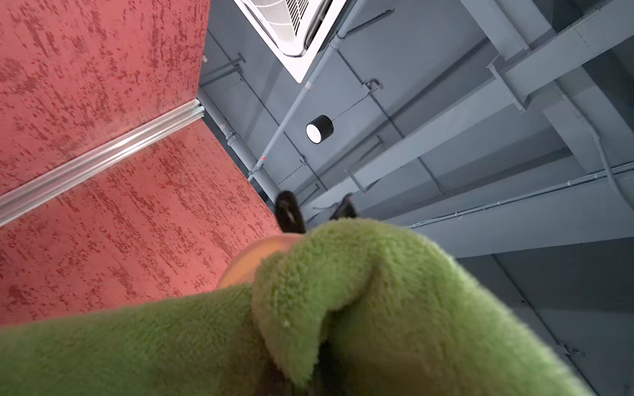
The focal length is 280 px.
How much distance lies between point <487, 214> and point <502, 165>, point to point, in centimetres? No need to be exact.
52 cm or so.
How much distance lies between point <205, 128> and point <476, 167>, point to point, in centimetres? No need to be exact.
235 cm or so.
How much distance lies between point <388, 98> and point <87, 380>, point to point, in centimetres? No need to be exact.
277 cm or so.
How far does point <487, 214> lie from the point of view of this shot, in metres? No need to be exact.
The camera is 1.99 m from point <487, 214>.
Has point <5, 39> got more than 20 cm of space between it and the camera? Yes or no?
yes
